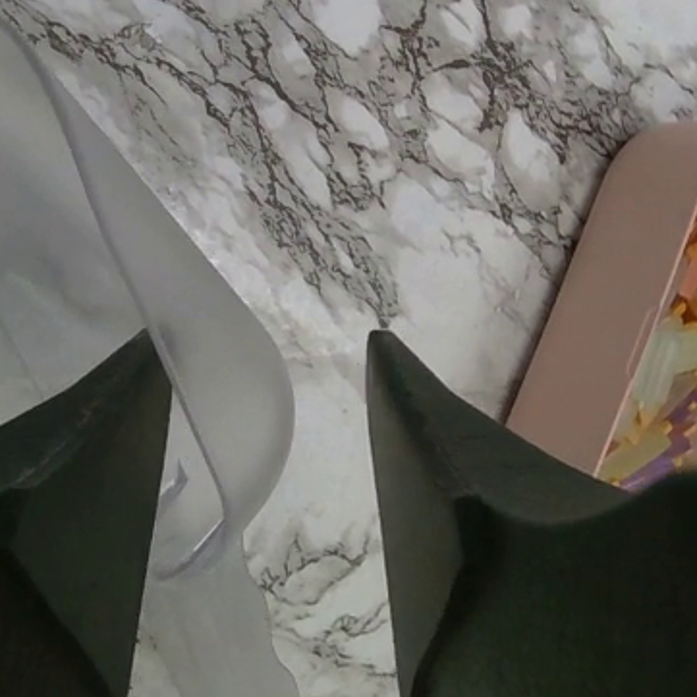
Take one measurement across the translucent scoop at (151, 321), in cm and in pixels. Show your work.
Physical size ≈ 5.3 cm
Edges: (35, 380), (226, 284)
Size in the image = √((226 − 35)² + (380 − 284)²) = 214 px
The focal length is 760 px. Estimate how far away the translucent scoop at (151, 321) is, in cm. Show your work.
Distance = focal length × physical size ÷ size in the image = 760 × 5.3 ÷ 214 = 18.8 cm
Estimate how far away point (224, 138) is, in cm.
19.7
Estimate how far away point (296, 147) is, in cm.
21.0
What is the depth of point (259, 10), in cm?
19.8
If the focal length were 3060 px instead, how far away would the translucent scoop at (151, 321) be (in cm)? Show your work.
Distance = focal length × physical size ÷ size in the image = 3060 × 5.3 ÷ 214 = 75.8 cm
